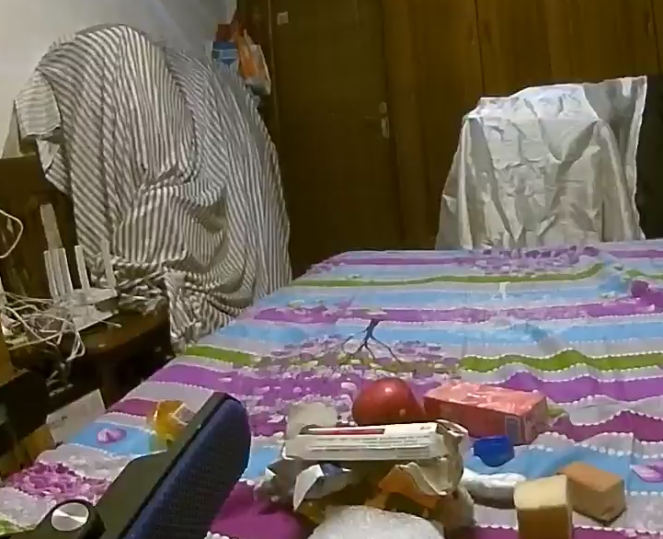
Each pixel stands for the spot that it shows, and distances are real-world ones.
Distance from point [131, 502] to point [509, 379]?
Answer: It comes to 624 millimeters.
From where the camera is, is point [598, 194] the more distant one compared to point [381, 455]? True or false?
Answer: True
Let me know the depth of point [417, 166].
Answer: Somewhere near 2306 millimeters.
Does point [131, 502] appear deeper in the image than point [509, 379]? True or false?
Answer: False
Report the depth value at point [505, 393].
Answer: The depth is 556 millimeters.
